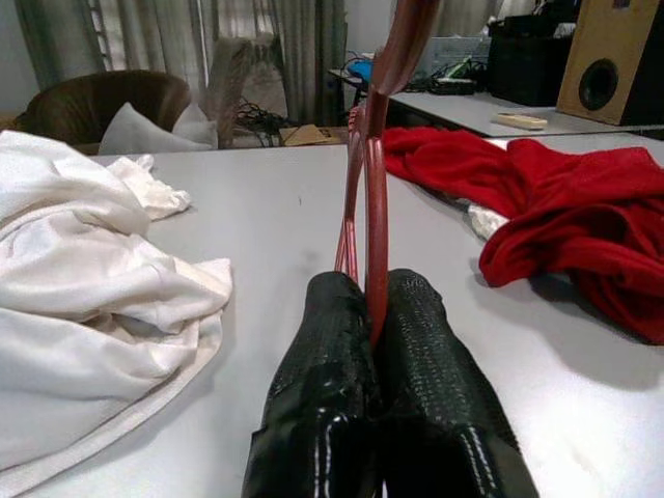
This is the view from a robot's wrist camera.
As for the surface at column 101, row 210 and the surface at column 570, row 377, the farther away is the surface at column 101, row 210.
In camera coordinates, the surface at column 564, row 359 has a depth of 273 millimetres.
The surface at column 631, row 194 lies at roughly 308 millimetres from the camera.
